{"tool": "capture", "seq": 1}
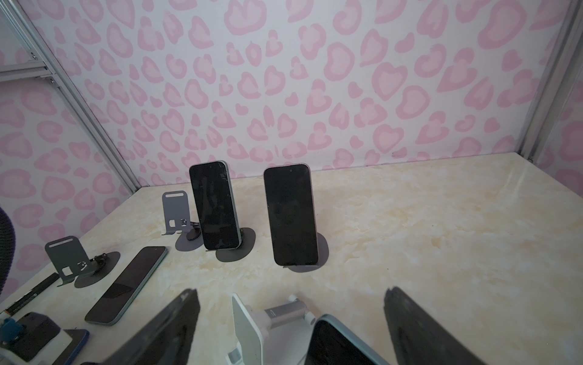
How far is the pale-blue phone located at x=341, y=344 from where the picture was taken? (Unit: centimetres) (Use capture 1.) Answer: The pale-blue phone located at x=341, y=344 sits about 13.7 centimetres away.
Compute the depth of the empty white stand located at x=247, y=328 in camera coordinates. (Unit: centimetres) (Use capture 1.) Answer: Roughly 20.6 centimetres.
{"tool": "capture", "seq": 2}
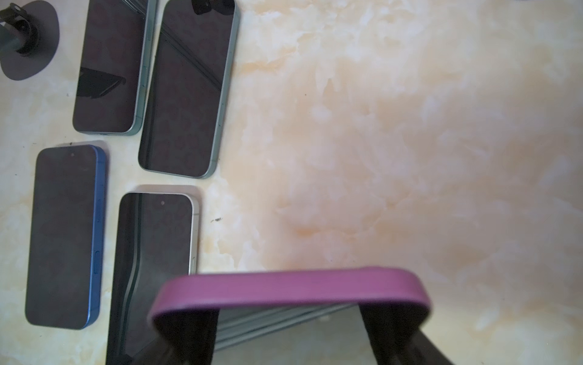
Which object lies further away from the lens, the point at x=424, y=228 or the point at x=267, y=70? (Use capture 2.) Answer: The point at x=267, y=70, I'd say.
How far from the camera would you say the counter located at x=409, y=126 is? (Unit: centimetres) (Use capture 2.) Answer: 14.7 centimetres, roughly.
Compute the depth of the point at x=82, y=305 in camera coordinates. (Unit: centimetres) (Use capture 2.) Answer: Around 16.9 centimetres.
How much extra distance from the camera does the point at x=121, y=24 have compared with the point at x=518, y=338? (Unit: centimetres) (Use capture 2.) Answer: I'd say 6.5 centimetres.
